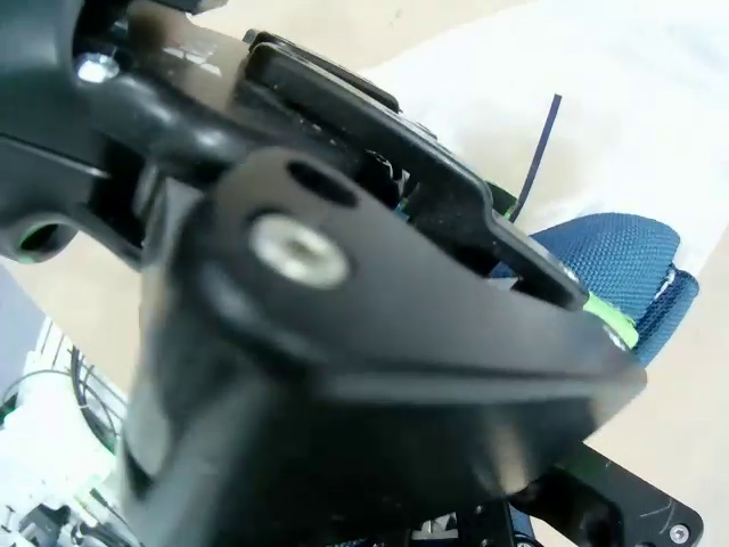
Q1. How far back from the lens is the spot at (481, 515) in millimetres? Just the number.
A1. 72

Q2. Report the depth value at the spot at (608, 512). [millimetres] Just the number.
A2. 66

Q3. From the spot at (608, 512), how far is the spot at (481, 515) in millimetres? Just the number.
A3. 28

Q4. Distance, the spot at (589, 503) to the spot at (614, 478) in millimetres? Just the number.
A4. 8

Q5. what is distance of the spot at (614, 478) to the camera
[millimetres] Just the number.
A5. 72

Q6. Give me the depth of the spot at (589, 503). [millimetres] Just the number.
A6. 72

